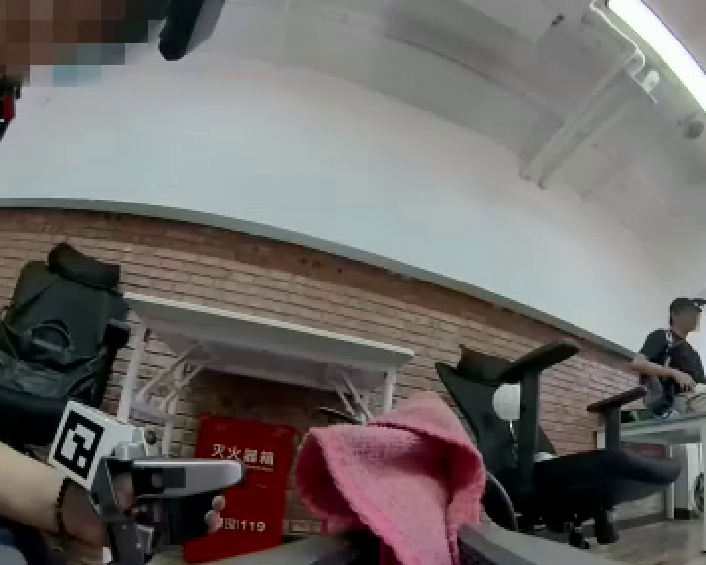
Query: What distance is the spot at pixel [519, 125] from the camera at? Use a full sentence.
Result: In this image, the depth of the spot at pixel [519, 125] is roughly 2.33 metres.
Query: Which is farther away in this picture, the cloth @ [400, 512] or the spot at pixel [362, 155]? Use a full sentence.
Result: Measured from the camera, the farther of the cloth @ [400, 512] and the spot at pixel [362, 155] is the spot at pixel [362, 155].
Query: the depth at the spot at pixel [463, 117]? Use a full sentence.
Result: From the lens, the spot at pixel [463, 117] is about 2.45 metres away.
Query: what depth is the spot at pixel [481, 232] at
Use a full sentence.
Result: In this image, the depth of the spot at pixel [481, 232] is roughly 1.84 metres.
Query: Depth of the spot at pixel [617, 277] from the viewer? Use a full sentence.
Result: The camera's distance to the spot at pixel [617, 277] comes out to 2.02 metres.
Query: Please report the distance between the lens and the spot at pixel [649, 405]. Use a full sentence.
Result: Measured from the camera, the spot at pixel [649, 405] is 1.15 metres away.
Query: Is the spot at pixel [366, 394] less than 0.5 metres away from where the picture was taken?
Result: No.
